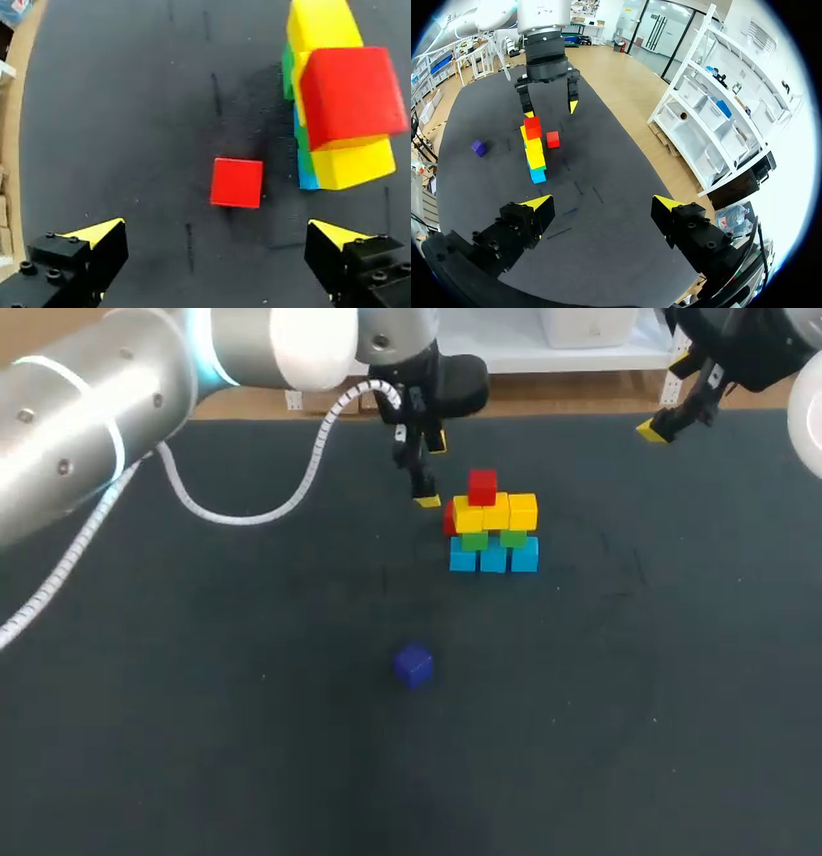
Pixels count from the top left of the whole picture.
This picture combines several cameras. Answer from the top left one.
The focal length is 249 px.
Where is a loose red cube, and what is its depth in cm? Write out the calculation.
Position in the image: (237, 182)
Edges: (212, 181), (261, 185)
Size in pixels = √((261 − 212)² + (185 − 181)²) = 49 px
Real size ≈ 3.1 cm
Depth = focal length × real size / size in pixels = 249 × 3.1 / 49 = 15.8 cm
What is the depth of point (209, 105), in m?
0.195
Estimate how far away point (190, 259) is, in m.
0.173
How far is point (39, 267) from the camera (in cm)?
5.7
